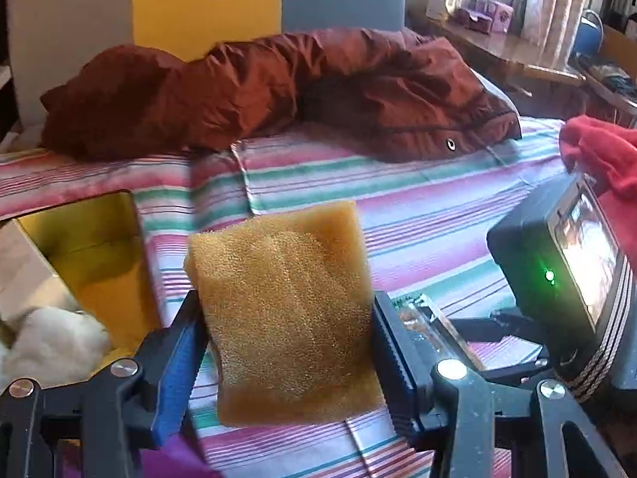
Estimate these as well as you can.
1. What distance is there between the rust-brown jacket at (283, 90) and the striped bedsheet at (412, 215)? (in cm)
The distance of the rust-brown jacket at (283, 90) from the striped bedsheet at (412, 215) is about 19.2 cm.
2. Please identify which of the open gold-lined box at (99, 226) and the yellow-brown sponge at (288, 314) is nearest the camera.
Weighing the open gold-lined box at (99, 226) against the yellow-brown sponge at (288, 314) for camera distance, the nearer is the yellow-brown sponge.
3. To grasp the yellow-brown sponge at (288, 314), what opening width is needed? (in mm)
The real-world width of the yellow-brown sponge at (288, 314) is close to 50 mm.
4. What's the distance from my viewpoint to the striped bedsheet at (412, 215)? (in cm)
Seen from the camera, the striped bedsheet at (412, 215) lies at a depth of 33.9 cm.
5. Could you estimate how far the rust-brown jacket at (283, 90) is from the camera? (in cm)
From the lens, the rust-brown jacket at (283, 90) is about 38.9 cm away.
